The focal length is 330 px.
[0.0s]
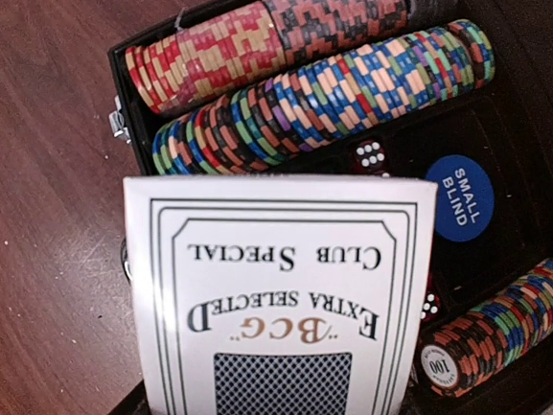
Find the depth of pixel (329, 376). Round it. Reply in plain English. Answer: Around 6 cm.
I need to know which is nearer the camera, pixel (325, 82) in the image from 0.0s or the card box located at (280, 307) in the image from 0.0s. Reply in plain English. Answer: The card box located at (280, 307) in the image from 0.0s is closest.
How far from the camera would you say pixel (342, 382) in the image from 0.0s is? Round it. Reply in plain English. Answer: It's about 6 cm away.
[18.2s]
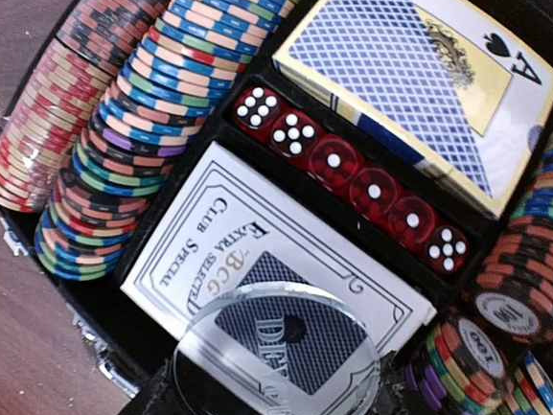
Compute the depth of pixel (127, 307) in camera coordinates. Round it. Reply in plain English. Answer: The depth is 11 cm.
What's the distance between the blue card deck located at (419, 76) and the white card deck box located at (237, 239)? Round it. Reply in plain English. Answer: Approximately 8 cm.
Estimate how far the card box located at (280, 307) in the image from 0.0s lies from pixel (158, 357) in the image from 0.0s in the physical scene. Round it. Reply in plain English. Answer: Roughly 3 cm.
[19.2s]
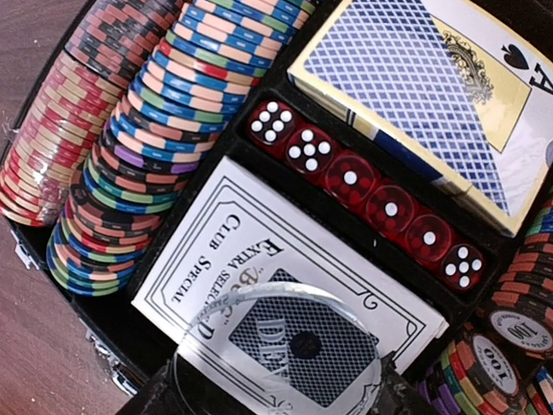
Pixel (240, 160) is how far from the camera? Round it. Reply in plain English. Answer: Roughly 11 cm from the viewpoint.
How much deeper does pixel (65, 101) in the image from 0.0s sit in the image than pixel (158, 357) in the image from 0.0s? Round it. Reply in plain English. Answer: Something like 12 cm.
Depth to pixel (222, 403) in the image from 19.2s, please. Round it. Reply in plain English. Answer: Its depth is about 9 cm.
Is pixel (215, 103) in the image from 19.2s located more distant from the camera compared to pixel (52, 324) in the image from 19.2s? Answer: No.
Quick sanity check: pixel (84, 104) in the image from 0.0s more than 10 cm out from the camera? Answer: Yes.
